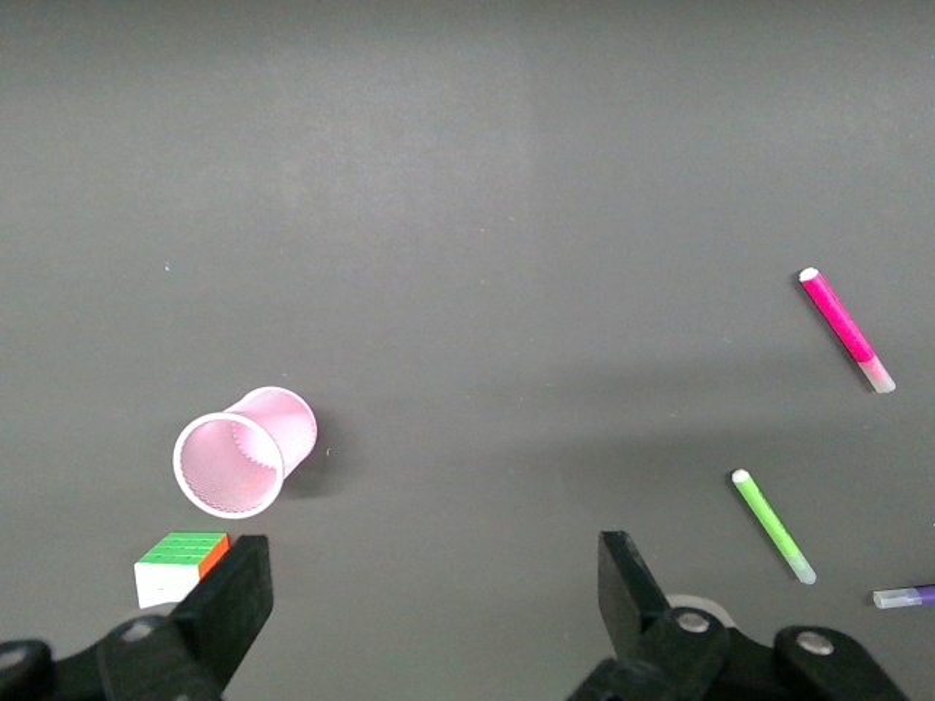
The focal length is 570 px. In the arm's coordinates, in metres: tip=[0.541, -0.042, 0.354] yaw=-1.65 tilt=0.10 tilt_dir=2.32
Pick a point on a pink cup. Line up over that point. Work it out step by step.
Pink cup: pixel (272, 435)
Going straight down, the gripper lands at: (488, 360)
Gap right in the image: about -0.172 m
Gap up in the image: about -0.046 m
Image right, in the arm's axes = (cos(yaw), sin(yaw)) = (cos(-1.65), sin(-1.65)) = (-0.079, -0.997)
Image up, in the arm's axes = (-sin(yaw), cos(yaw)) = (0.997, -0.079)
Move = gap right * image right + gap up * image up = -0.172 * (-0.079, -0.997) + (-0.046) * (0.997, -0.079) = (-0.032, 0.175) m
New position = tip + move = (0.541, -0.042) + (-0.032, 0.175) = (0.509, 0.133) m
Distance to move = sqrt((-0.032)^2 + 0.175^2) = 0.178 m
Lined up already (within 0.02 m)? 0.178 >= 0.02, so no
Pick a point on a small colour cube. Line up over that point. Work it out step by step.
Small colour cube: pixel (180, 568)
Going straight down, the gripper lands at: (488, 360)
Gap right in the image: about -0.280 m
Gap up in the image: about -0.179 m
Image right, in the arm's axes = (cos(yaw), sin(yaw)) = (cos(-1.65), sin(-1.65)) = (-0.079, -0.997)
Image up, in the arm's axes = (-sin(yaw), cos(yaw)) = (0.997, -0.079)
Move = gap right * image right + gap up * image up = -0.280 * (-0.079, -0.997) + (-0.179) * (0.997, -0.079) = (-0.156, 0.293) m
New position = tip + move = (0.541, -0.042) + (-0.156, 0.293) = (0.385, 0.251) m
Distance to move = sqrt((-0.156)^2 + 0.293^2) = 0.332 m
Lined up already (within 0.02 m)? 0.332 >= 0.02, so no
